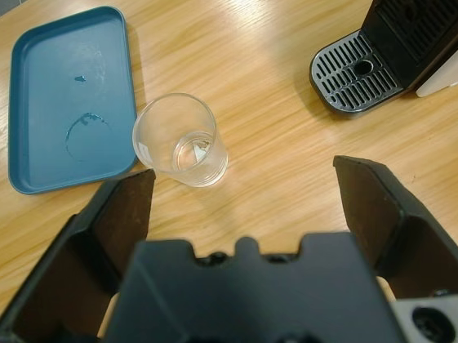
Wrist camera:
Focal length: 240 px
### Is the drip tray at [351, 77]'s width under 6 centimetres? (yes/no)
no

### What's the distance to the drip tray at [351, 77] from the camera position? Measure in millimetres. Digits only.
255

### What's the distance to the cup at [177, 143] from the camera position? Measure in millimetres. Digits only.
287

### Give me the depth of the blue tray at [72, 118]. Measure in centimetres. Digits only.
30.8

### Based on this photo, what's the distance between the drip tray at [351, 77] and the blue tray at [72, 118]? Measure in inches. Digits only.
13.3

